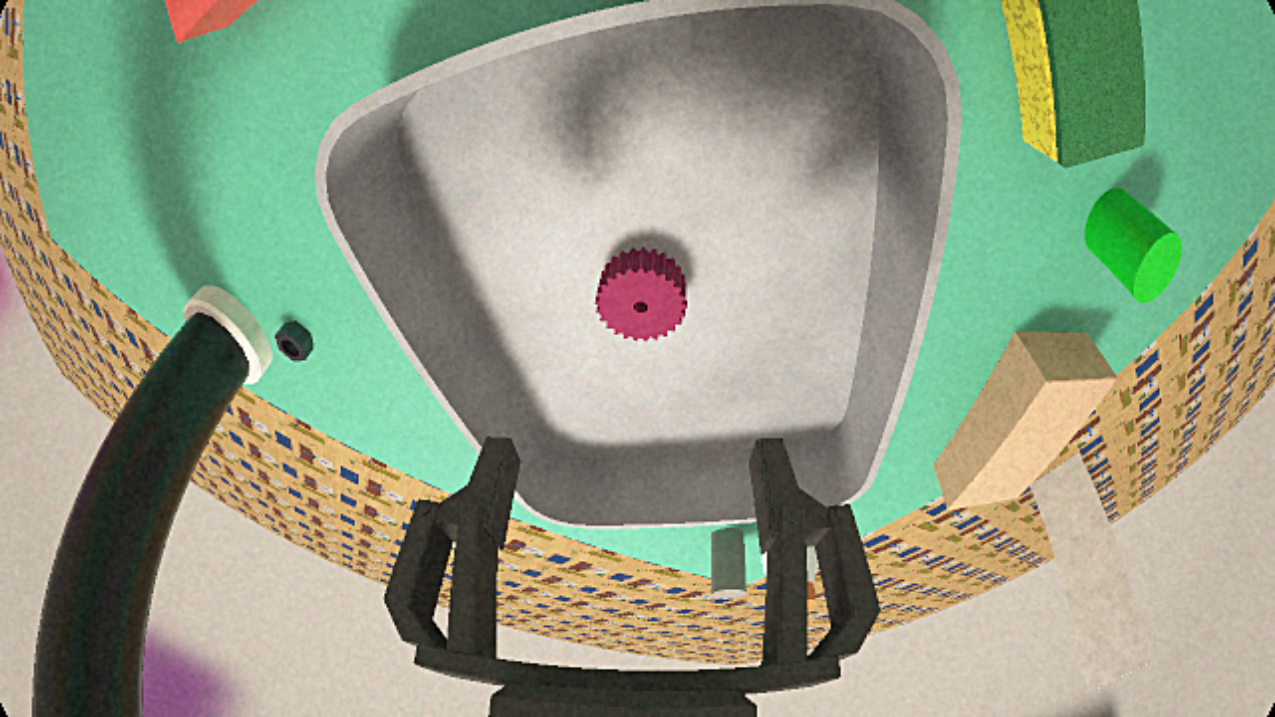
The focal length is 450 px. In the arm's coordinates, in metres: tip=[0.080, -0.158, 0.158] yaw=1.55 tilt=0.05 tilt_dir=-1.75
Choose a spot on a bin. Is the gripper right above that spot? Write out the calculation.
Bin: at (696, 172)
Going straight down, the gripper lands at: (646, 303)
Error right in the image ≈ 0.020 m
Error up in the image ≈ 0.054 m
Image right, in the arm's axes = (cos(yaw), sin(yaw)) = (cos(1.55), sin(1.55)) = (0.021, 1.000)
Image up, in the arm's axes = (-sin(yaw), cos(yaw)) = (-1.000, 0.021)
Move = error right × image right + error up × image up = 0.020 × (0.021, 1.000) + 0.054 × (-1.000, 0.021) = (-0.054, 0.021) m
New position = tip + move = (0.080, -0.158) + (-0.054, 0.021) = (0.026, -0.137) m
Distance to move = √((-0.054)² + 0.021²) = 0.058 m
Lined up (within 0.02 m)? 0.058 ≥ 0.02, so no
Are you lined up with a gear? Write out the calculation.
Gear: at (646, 285)
Going straight down, the gripper lands at: (646, 303)
Error right in the image ≈ 0.000 m
Error up in the image ≈ 0.010 m
Image right, in the arm's axes = (cos(yaw), sin(yaw)) = (cos(1.55), sin(1.55)) = (0.021, 1.000)
Image up, in the arm's axes = (-sin(yaw), cos(yaw)) = (-1.000, 0.021)
Move = error right × image right + error up × image up = 0.000 × (0.021, 1.000) + 0.010 × (-1.000, 0.021) = (-0.010, 0.000) m
New position = tip + move = (0.080, -0.158) + (-0.010, 0.000) = (0.070, -0.158) m
Distance to move = √((-0.010)² + 0.000²) = 0.010 m
Lined up (within 0.02 m)? 0.010 < 0.02, so yes
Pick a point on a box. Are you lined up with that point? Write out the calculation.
Box: at (1022, 417)
Going straight down, the gripper lands at: (646, 303)
Error right in the image ≈ 0.230 m
Error up in the image ≈ -0.051 m
Image right, in the arm's axes = (cos(yaw), sin(yaw)) = (cos(1.55), sin(1.55)) = (0.021, 1.000)
Image up, in the arm's axes = (-sin(yaw), cos(yaw)) = (-1.000, 0.021)
Move = error right × image right + error up × image up = 0.230 × (0.021, 1.000) + (-0.051) × (-1.000, 0.021) = (0.056, 0.229) m
New position = tip + move = (0.080, -0.158) + (0.056, 0.229) = (0.136, 0.071) m
Distance to move = √(0.056² + 0.229²) = 0.236 m
Lined up (within 0.02 m)? 0.236 ≥ 0.02, so no
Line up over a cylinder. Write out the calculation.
Cylinder: at (1122, 249)
Going straight down, the gripper lands at: (646, 303)
Error right in the image ≈ 0.246 m
Error up in the image ≈ 0.065 m
Image right, in the arm's axes = (cos(yaw), sin(yaw)) = (cos(1.55), sin(1.55)) = (0.021, 1.000)
Image up, in the arm's axes = (-sin(yaw), cos(yaw)) = (-1.000, 0.021)
Move = error right × image right + error up × image up = 0.246 × (0.021, 1.000) + 0.065 × (-1.000, 0.021) = (-0.060, 0.247) m
New position = tip + move = (0.080, -0.158) + (-0.060, 0.247) = (0.020, 0.089) m
Distance to move = √((-0.060)² + 0.247²) = 0.254 m
Lined up before the move (within 0.02 m)? 0.254 ≥ 0.02, so no
